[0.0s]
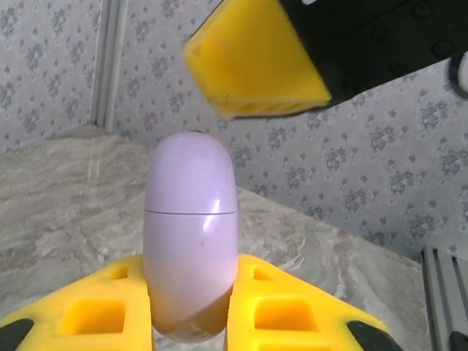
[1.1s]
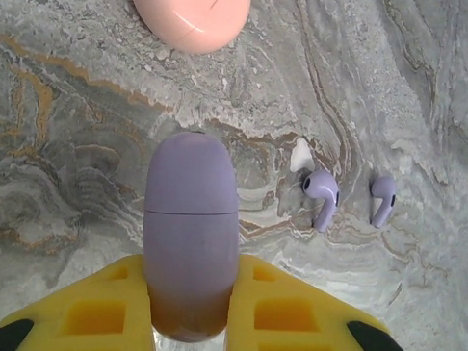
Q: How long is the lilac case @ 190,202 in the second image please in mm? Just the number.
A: 43
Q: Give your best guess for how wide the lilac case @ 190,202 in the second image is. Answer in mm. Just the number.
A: 19
